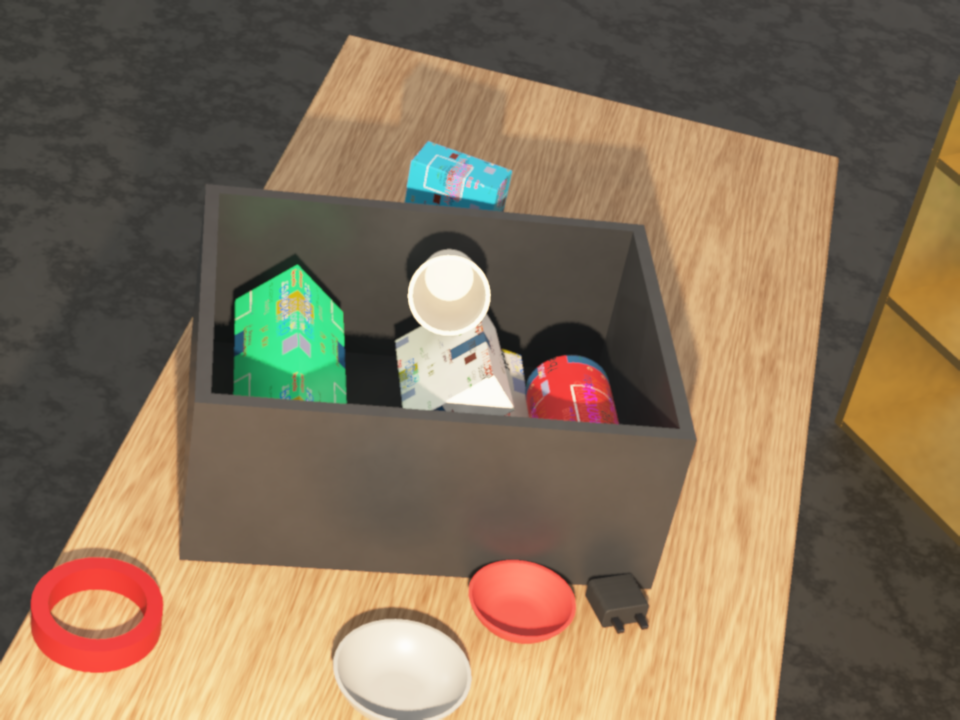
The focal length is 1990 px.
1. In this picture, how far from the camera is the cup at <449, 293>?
1.79 m.
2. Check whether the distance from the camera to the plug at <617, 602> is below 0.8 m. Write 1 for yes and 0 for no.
0
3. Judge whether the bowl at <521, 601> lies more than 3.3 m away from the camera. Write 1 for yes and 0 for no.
0
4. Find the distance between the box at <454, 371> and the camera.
1.65 m.
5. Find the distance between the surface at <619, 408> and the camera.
1.82 m.
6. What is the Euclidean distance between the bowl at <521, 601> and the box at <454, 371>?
0.20 m.
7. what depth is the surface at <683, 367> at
1.95 m.
